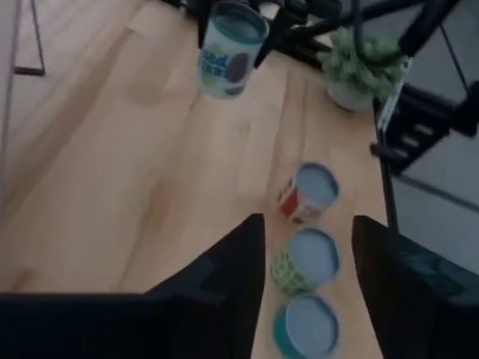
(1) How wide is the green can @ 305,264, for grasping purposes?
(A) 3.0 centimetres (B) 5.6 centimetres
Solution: (B) 5.6 centimetres
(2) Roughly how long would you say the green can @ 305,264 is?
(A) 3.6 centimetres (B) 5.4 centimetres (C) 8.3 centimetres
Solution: (C) 8.3 centimetres
